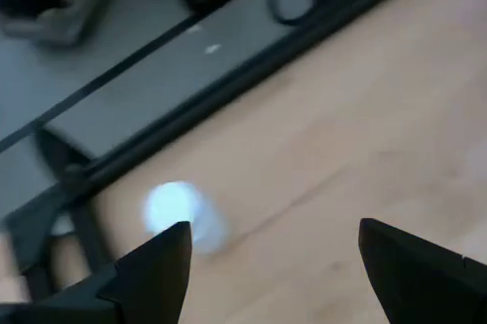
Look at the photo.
How far is it from the fingertips to the white bottle?
[A] 0.19 meters
[B] 0.11 meters
=> B
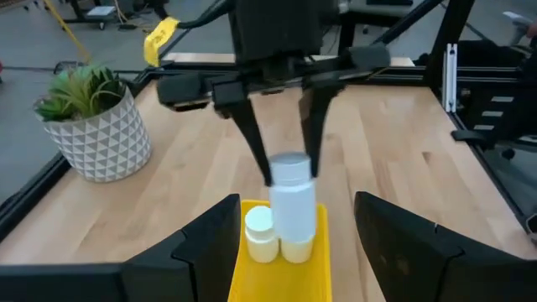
How far is it from the fingertips to the white bottle at (291, 191)?
[A] 0.18 meters
[B] 0.11 meters
=> B
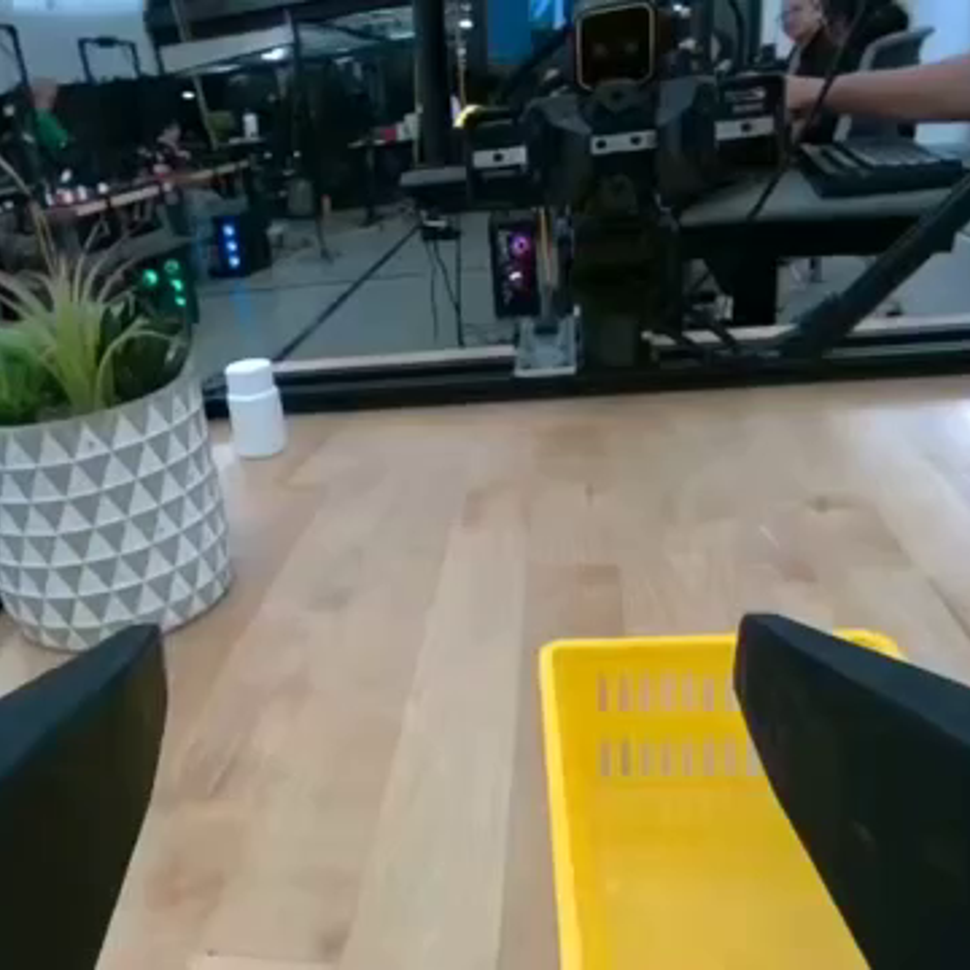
How far is it from the fingertips to the plant pot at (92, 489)?
[A] 0.18 meters
[B] 0.62 meters
[C] 1.15 meters
[D] 0.33 meters
=> D
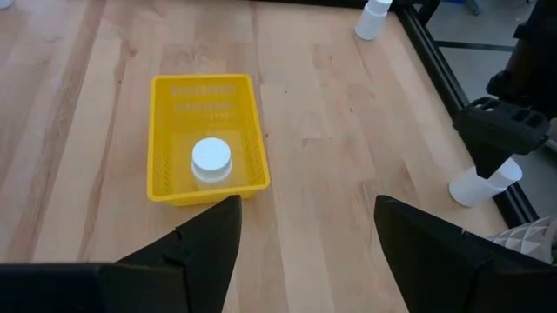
How far is it from the fingertips to the bottle at (473, 189)?
[A] 0.65 meters
[B] 0.32 meters
[C] 1.31 meters
=> B
